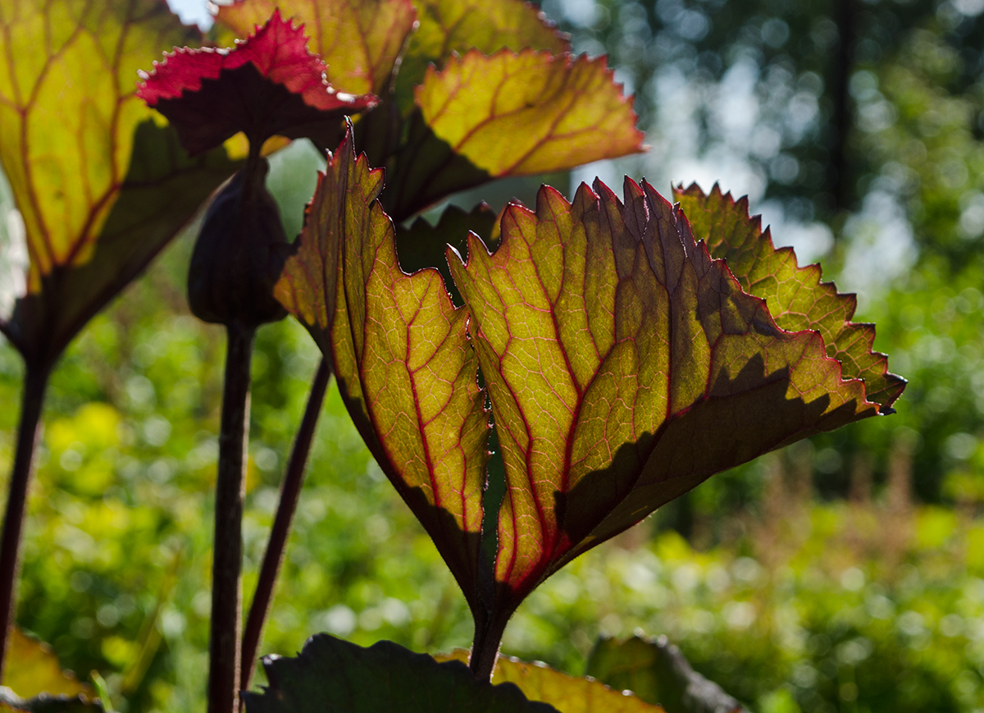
Can you tell how far the red leaf located at (247, 89) is from the camera? Answer in a sentence.
Relative to the camera, the red leaf located at (247, 89) sits at a depth of 34.8 centimeters.
How far into the scene is the green leaf located at (394, 358), counting from the camera? Answer in a sentence.
The range from the camera to the green leaf located at (394, 358) is 32.3 centimeters.
Given the surface at (362, 226) and the thin stem located at (284, 521), return the one farther from the camera. Answer in a sentence.
Depth comparison of the surface at (362, 226) and the thin stem located at (284, 521): the farther is the thin stem located at (284, 521).
From the camera, how far is the surface at (514, 16)? Answer in a sentence.
From the look of it, the surface at (514, 16) is 45.1 centimeters from the camera.
Which is at a greater distance from the camera, the surface at (349, 22) or the surface at (148, 192)? Answer in a sentence.
Of the pair the surface at (349, 22) and the surface at (148, 192), the one farther out is the surface at (148, 192).
